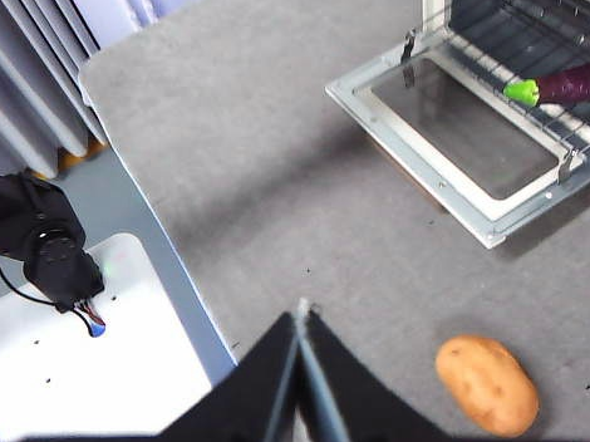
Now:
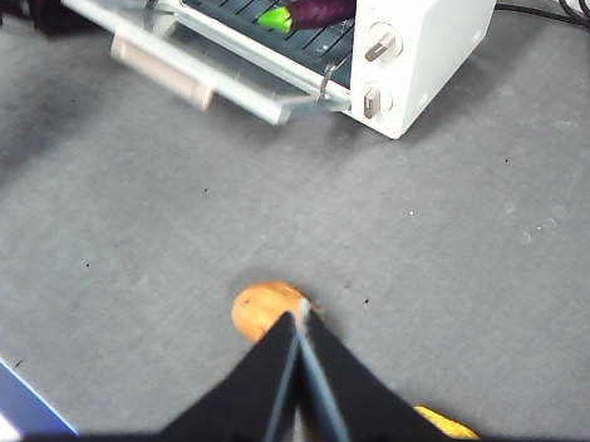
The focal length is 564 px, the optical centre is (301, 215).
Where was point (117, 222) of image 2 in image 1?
[341, 236]
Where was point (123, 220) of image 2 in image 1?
[347, 235]
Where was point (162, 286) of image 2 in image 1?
[371, 309]
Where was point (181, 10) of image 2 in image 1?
[444, 36]
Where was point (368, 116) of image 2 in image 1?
out of view
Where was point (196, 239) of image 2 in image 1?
[412, 270]
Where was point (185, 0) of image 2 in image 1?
[451, 27]
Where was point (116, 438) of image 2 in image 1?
on the gripper
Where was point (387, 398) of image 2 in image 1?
on the gripper
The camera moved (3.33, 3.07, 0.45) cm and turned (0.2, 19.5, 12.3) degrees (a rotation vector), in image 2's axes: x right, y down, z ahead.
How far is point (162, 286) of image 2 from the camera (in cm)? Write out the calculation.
In image 1: (371, 309)
Lens distortion: small
With the camera's turn undone = (371, 309) rotated by (-0.2, -19.5, -12.3) degrees = (197, 316)
Disparity in x = 197 - 162 = 35 px
Pixels from centre = 197 - 301 = -104 px
Depth = (focal length * move right - pixels from centre * move ahead) / disparity = (564 * 3.33 - (-104) * 0.45) / 35 = (1878.12 - (-46.8)) / 35 = 1924.92 / 35 = 55.0 cm
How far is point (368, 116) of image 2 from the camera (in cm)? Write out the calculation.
In image 1: out of view, so can't triangulate
Depth ~ 60.1 cm
